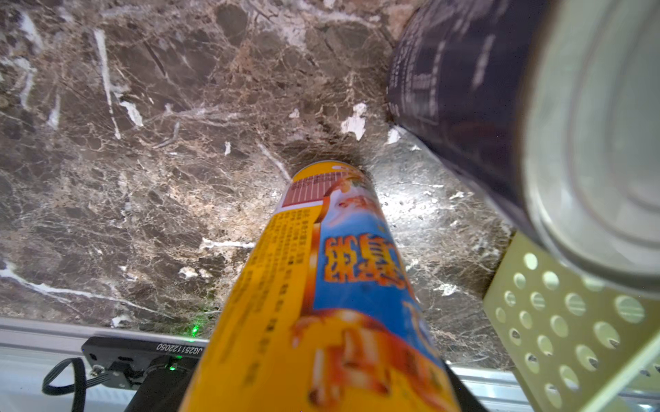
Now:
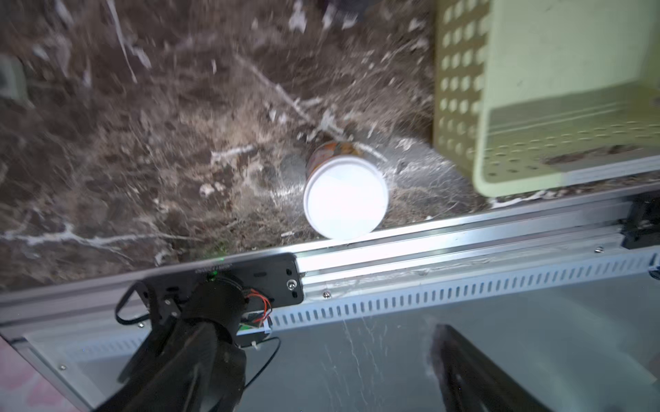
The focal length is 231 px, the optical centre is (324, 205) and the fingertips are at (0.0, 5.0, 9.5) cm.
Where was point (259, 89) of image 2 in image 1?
[280, 188]
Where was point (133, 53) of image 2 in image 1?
[121, 105]
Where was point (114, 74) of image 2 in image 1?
[92, 122]
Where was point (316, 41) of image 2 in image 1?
[372, 154]
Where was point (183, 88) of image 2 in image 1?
[181, 162]
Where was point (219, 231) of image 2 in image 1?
[194, 315]
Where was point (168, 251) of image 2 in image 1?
[129, 317]
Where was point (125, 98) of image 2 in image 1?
[101, 152]
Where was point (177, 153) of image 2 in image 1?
[158, 227]
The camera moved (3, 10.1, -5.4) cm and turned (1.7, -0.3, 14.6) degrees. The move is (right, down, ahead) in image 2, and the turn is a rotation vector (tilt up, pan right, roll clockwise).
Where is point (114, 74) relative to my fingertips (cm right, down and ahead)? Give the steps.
In image 1: (92, 122)
Lens distortion: small
Without the rotation = (92, 122) rotated by (-1.7, 0.3, -14.6) degrees = (83, 190)
Shift in y = 190 - 74 = 116 px
Pixels from centre = 190 - 205 = -15 px
Depth = (focal length * move down - pixels from centre * move ahead) / shift = (231 * 10.1 - (-15) * (-5.4)) / 116 = (2333.1 - 81) / 116 = 2252.1 / 116 = 19.4 cm
Right of the camera: about -17.6 cm
Down from the camera: about -10.3 cm
Offset = (right, down, depth) - fingertips = (-17.6, -10.3, 19.4) - (0.0, 5.0, 9.5) = (-17.6, -15.3, 9.9) cm
Between the fingers? no
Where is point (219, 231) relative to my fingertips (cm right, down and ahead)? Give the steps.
In image 1: (194, 315)
Lens distortion: small
Without the rotation = (194, 315) rotated by (-1.7, 0.3, -14.6) degrees = (227, 353)
Shift in y = 353 - 231 = 122 px
Pixels from centre = 353 - 205 = 148 px
Depth = (focal length * move down - pixels from centre * move ahead) / shift = (231 * 10.1 - 148 * (-5.4)) / 122 = (2333.1 - (-799.2)) / 122 = 3132.3 / 122 = 25.7 cm
Right of the camera = (x - centre x) * depth / focal length = (219 - 324) * 25.7 / 231 = -11.7 cm
Down from the camera = (y - centre y) * depth / focal length = (231 - 205) * 25.7 / 231 = 2.9 cm
Offset = (right, down, depth) - fingertips = (-11.7, 2.9, 25.7) - (0.0, 5.0, 9.5) = (-11.7, -2.1, 16.2) cm
Between the fingers? no
